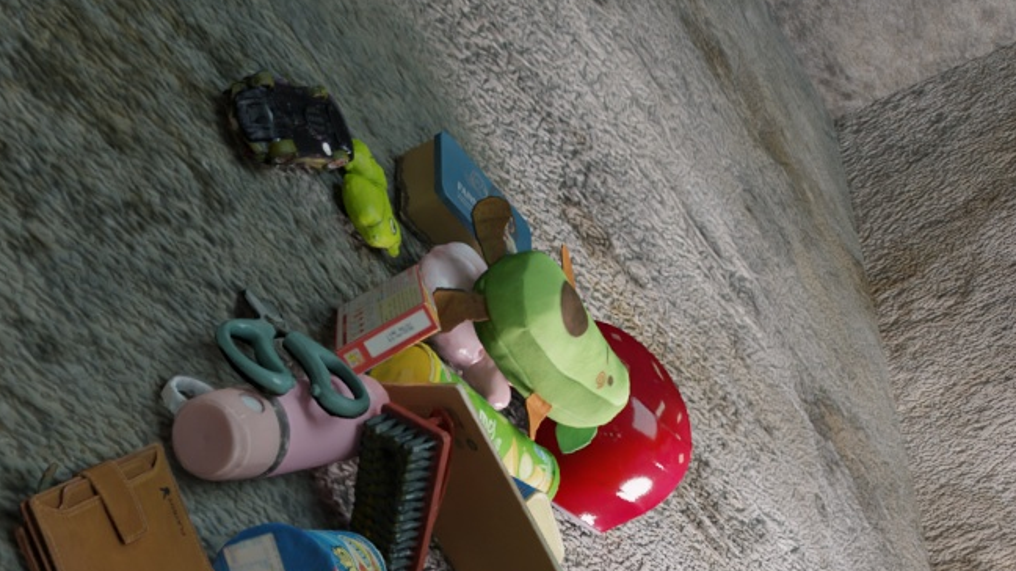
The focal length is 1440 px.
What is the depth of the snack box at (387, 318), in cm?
111.4
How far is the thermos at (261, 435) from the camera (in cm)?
101.2
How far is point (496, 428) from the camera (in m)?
1.21
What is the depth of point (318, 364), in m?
1.01
